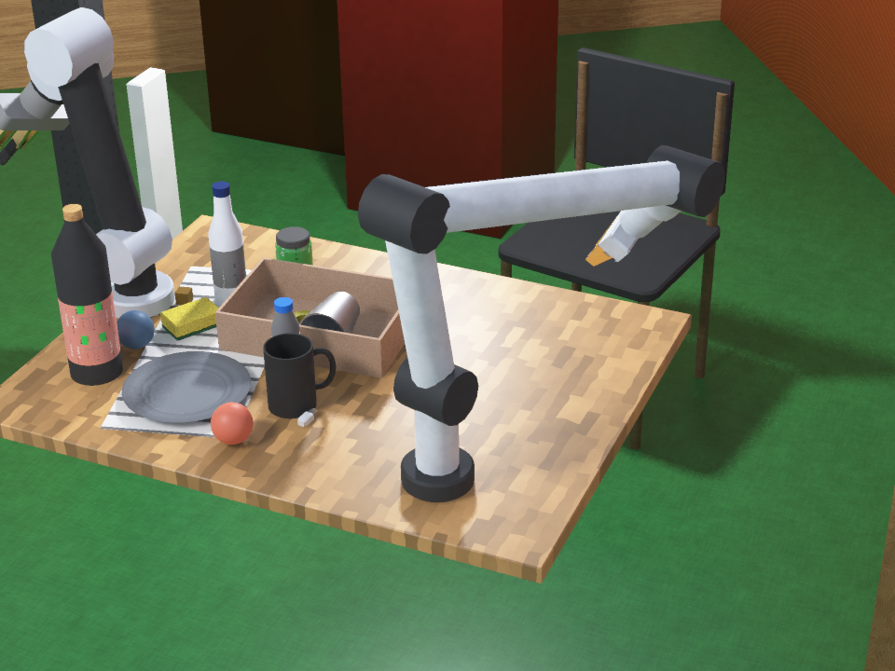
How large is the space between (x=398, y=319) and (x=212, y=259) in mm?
374

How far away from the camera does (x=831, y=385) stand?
4370mm

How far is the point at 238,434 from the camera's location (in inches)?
101.09

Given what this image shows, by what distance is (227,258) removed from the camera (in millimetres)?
2905

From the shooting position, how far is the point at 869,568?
12.267 ft

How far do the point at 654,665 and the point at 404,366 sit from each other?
1350 mm

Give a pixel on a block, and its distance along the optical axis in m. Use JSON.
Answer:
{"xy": [184, 295], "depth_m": 2.956}

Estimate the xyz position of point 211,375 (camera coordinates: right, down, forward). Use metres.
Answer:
(-0.397, 0.067, 2.765)

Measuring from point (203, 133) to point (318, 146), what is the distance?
0.442 m

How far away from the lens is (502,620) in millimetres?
3606

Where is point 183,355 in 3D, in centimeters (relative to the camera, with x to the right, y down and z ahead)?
(-45.0, 3.4, 280.1)

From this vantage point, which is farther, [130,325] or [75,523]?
[75,523]

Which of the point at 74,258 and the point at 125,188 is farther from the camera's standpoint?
the point at 125,188

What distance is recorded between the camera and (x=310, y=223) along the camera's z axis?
5.179 metres

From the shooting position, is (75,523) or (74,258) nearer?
(74,258)

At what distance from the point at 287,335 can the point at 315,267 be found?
29.0cm

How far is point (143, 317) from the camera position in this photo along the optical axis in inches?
110.89

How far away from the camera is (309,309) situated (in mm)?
2943
